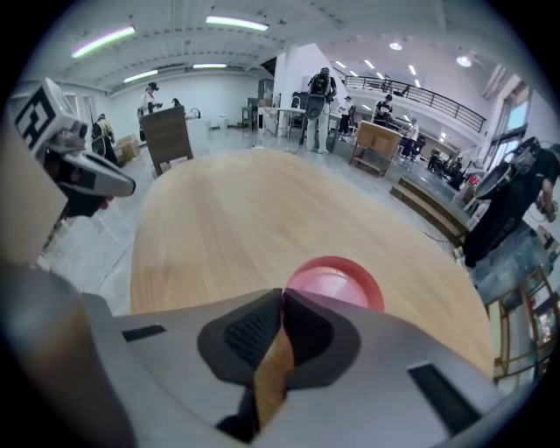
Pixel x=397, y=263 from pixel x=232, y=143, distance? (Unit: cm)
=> 308.6 cm.
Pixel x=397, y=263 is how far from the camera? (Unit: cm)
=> 16.3 cm.
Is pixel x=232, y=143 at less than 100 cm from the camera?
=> Nope.
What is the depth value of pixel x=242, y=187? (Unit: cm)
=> 27.7 cm.
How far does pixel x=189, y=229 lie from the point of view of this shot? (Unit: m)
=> 0.183 m.
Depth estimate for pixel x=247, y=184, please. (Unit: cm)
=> 28.9 cm.
